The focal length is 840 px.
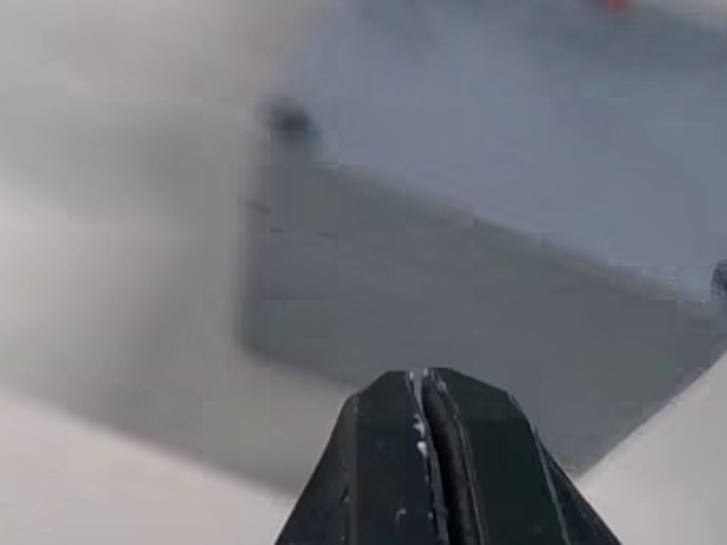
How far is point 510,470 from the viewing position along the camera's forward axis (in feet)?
0.224

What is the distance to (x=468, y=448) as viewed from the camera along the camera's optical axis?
0.070 m

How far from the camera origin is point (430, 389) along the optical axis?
0.081m

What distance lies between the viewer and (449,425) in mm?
74

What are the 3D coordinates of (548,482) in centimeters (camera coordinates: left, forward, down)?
(-1.5, 6.8, 1.7)

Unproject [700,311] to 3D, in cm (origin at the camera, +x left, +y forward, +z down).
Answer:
(-5.4, 13.4, 0.6)

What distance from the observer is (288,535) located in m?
0.067

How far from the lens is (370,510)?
6.6cm

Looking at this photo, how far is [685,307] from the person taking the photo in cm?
13.4

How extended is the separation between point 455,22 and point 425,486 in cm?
11.8

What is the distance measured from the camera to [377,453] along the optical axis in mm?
72

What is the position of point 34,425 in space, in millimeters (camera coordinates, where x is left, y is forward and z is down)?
(65, 160, 30)

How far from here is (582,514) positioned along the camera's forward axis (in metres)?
0.067
